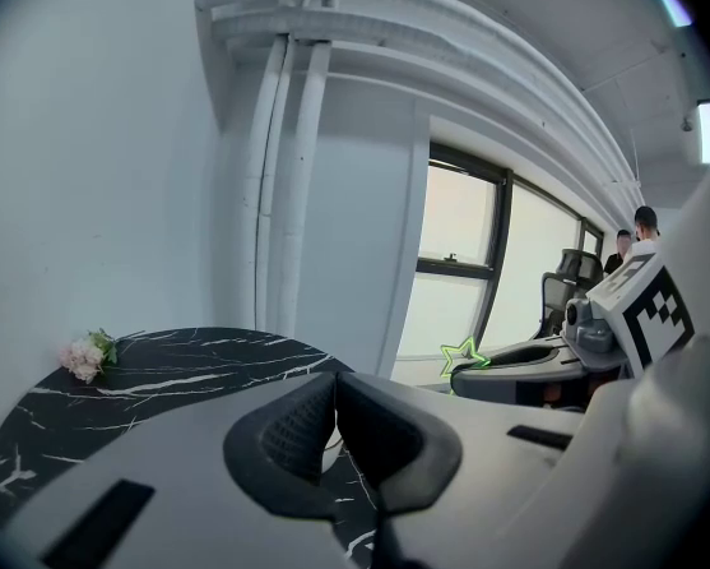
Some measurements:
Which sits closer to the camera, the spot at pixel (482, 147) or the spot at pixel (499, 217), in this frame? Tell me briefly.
The spot at pixel (482, 147) is nearer the lens.
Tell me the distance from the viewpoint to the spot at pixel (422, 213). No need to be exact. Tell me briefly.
It's about 1.05 m away.
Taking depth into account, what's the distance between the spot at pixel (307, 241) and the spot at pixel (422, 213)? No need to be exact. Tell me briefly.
approx 0.67 m
